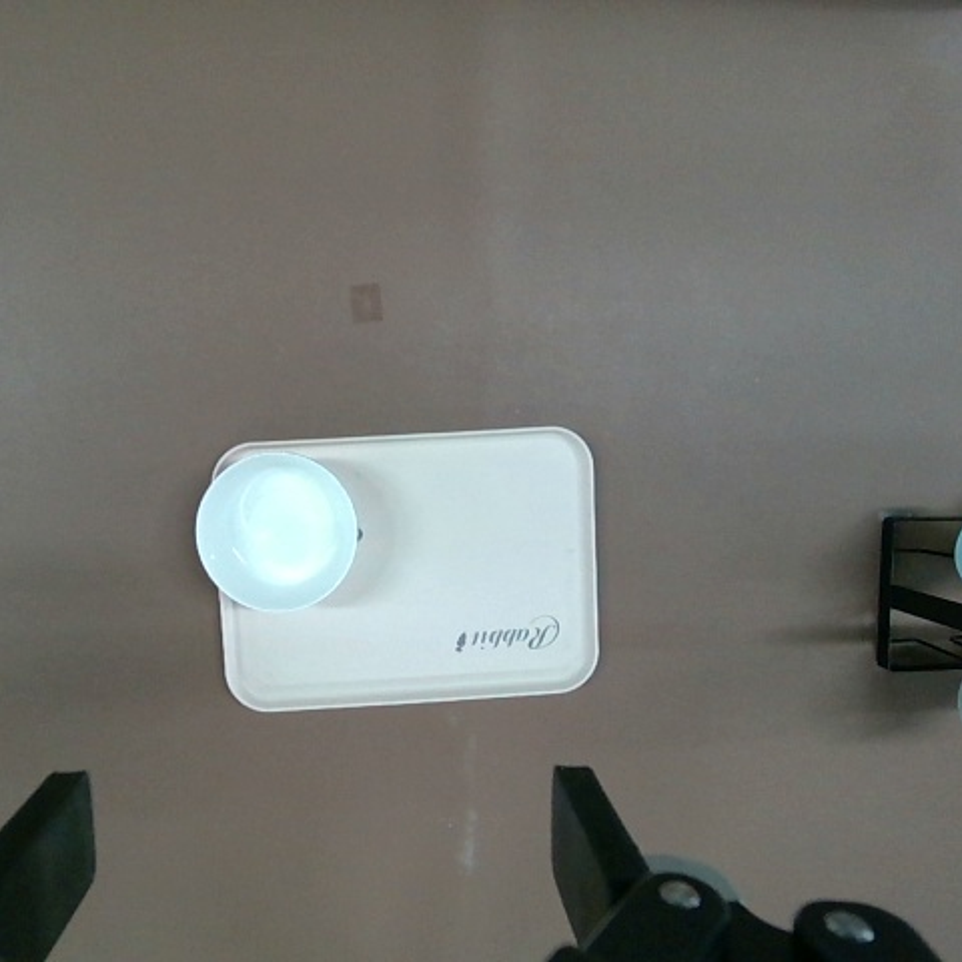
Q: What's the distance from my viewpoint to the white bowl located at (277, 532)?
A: Maybe 60.6 centimeters.
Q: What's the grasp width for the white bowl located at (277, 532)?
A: roughly 11.9 centimeters
